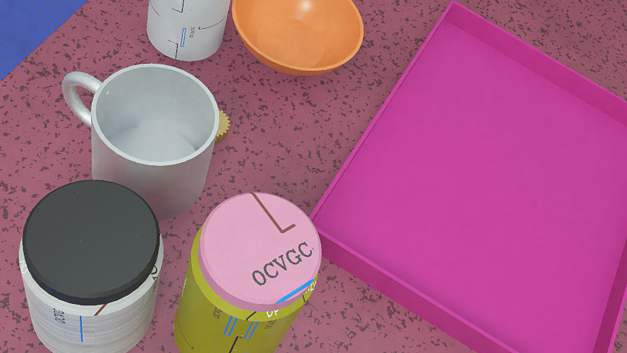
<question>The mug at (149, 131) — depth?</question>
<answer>Approx. 571 mm</answer>
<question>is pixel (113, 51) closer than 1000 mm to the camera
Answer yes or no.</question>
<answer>Yes</answer>
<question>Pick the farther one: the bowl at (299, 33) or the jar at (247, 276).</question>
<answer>The bowl</answer>
